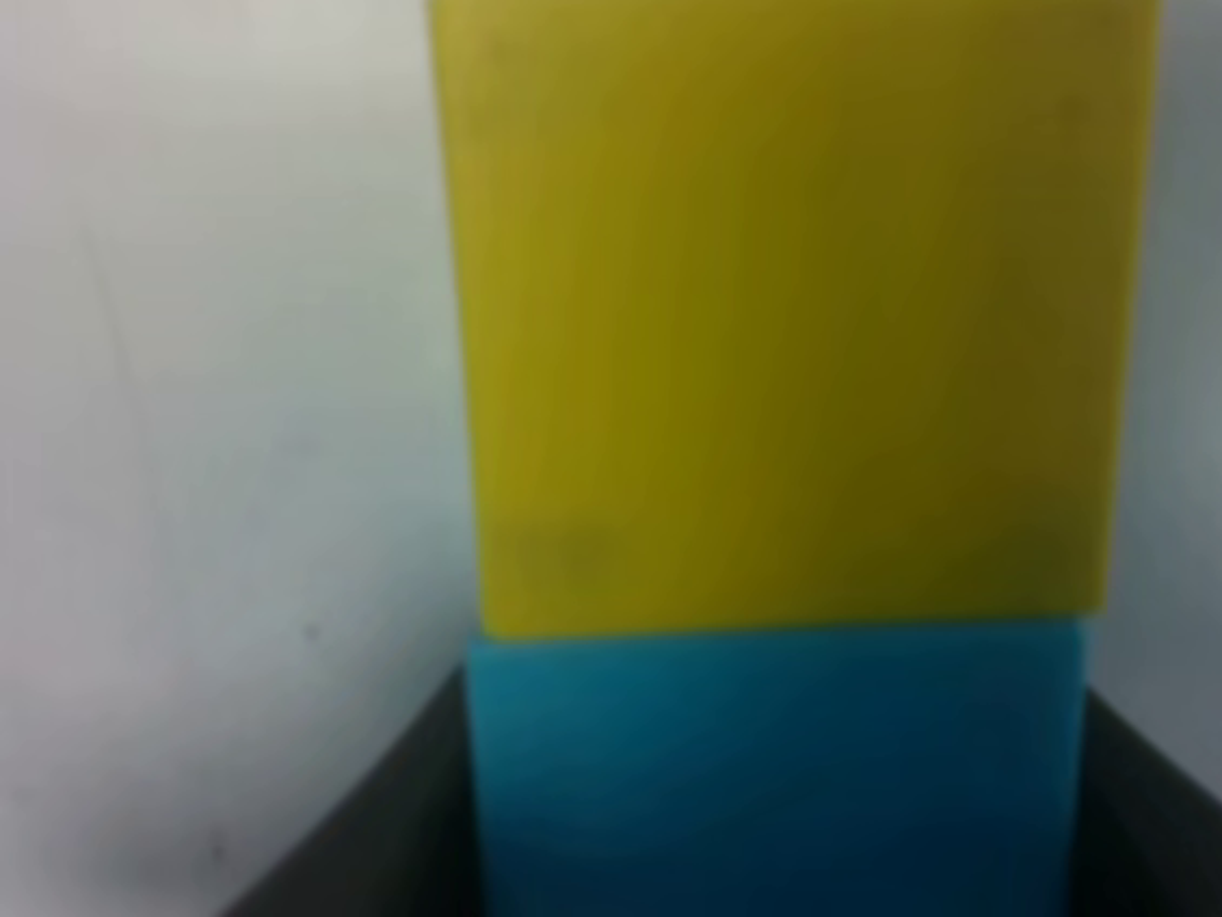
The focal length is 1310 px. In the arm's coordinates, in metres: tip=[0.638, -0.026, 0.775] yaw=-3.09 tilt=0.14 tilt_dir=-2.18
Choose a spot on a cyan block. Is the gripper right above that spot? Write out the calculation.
Cyan block: pixel (777, 771)
Where the gripper would land: (723, 727)
Offset right in the image: about 0.000 m
Offset up in the image: about 0.009 m, after correcting for the viewing angle (in raw pixels, the point is below the landing spot)
Image right, in the arm's axes = (cos(yaw), sin(yaw)) = (cos(-3.09), sin(-3.09)) = (-0.999, -0.052)
Image up, in the arm's axes = (-sin(yaw), cos(yaw)) = (0.052, -0.999)
Move = offset right * image right + offset up * image up = 0.000 * (-0.999, -0.052) + 0.009 * (0.052, -0.999) = (0.000, -0.009) m
New position = tip + move = (0.638, -0.026) + (0.000, -0.009) = (0.638, -0.035) m
Distance to move = sqrt(0.000^2 + (-0.009)^2) = 0.009 m
Lined up (within 0.02 m)? 0.009 < 0.02, so yes
